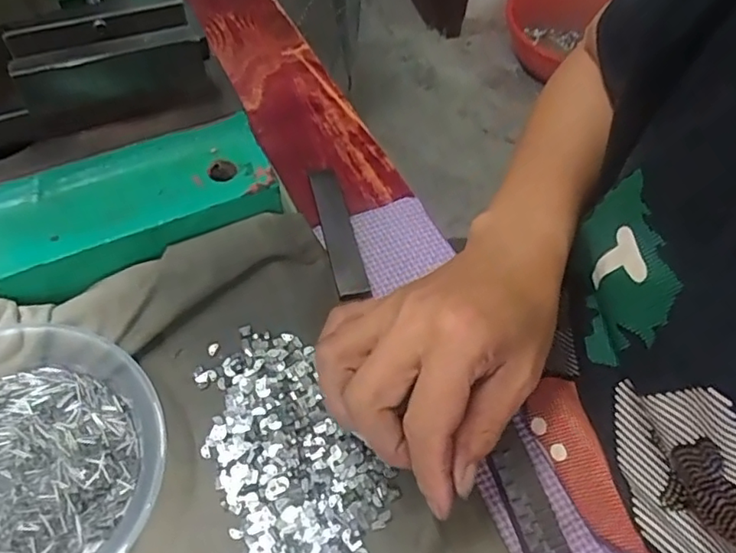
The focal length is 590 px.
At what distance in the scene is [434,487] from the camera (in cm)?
23.7

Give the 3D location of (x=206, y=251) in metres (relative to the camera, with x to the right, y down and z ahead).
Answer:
(-0.085, -0.013, 0.307)

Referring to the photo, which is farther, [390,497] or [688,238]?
[390,497]

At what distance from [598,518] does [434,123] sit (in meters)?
1.270

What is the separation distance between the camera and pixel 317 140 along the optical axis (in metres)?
0.405

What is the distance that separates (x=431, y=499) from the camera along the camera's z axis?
0.241m

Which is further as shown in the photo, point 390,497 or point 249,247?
point 249,247

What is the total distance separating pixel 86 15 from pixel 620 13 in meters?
0.286

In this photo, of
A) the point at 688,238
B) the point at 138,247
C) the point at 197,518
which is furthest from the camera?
the point at 138,247

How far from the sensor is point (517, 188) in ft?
1.064

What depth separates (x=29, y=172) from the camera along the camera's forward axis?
290 millimetres

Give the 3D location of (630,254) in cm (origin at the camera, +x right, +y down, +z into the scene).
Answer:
(11.5, -0.9, 26.0)

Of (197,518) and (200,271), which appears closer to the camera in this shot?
(197,518)

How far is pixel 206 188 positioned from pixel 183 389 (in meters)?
0.105

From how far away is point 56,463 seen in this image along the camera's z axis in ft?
0.810

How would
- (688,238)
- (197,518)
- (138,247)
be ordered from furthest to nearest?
(138,247) > (197,518) > (688,238)

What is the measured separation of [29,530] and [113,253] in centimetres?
13.0

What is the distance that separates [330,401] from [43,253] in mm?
157

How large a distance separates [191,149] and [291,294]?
9.5cm

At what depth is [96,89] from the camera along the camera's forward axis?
29.0cm

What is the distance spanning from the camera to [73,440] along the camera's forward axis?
254mm

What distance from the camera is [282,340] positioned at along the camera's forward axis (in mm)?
309

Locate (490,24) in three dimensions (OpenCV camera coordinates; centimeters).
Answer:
(32.1, -66.3, 157.8)
